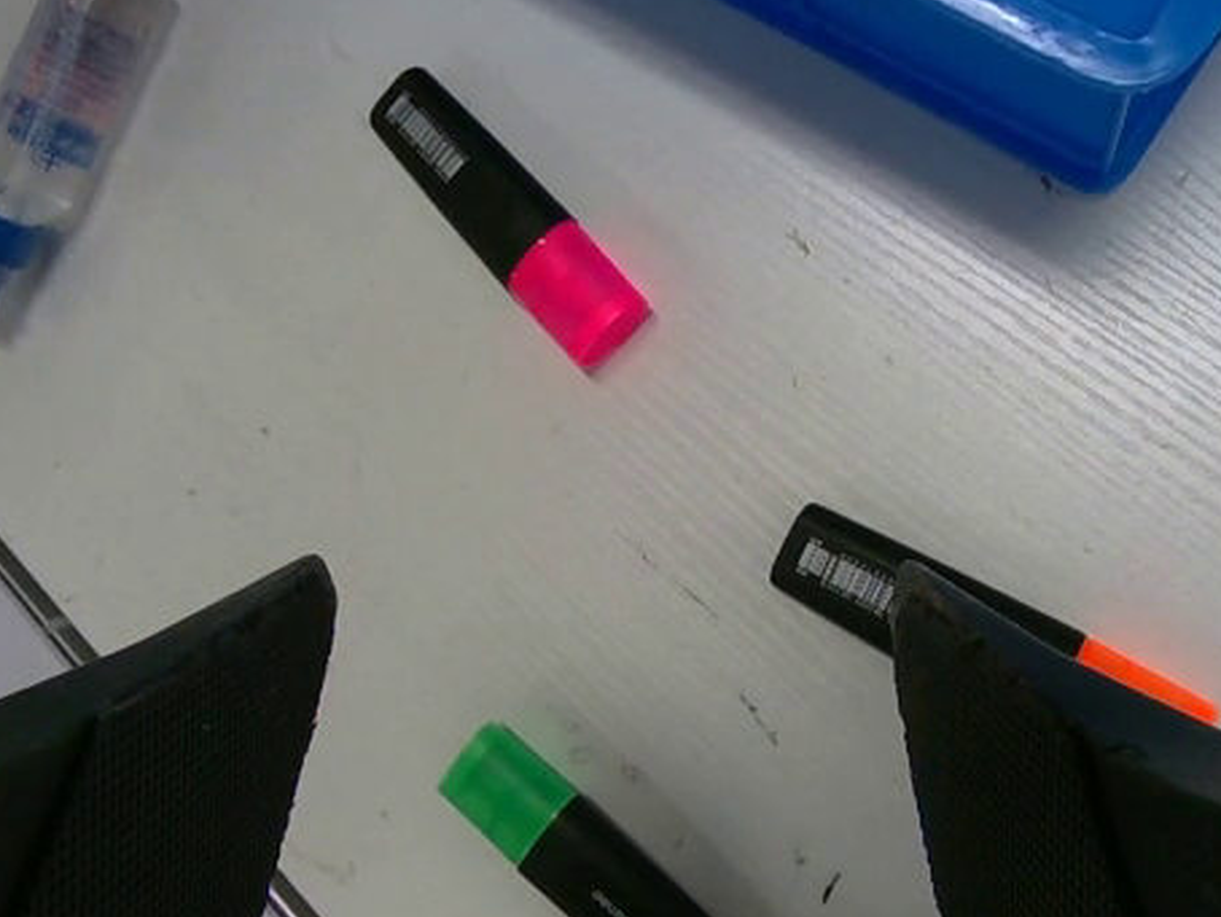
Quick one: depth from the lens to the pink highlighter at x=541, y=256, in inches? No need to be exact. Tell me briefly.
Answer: 11 inches or so.
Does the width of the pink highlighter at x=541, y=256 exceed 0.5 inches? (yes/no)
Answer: yes
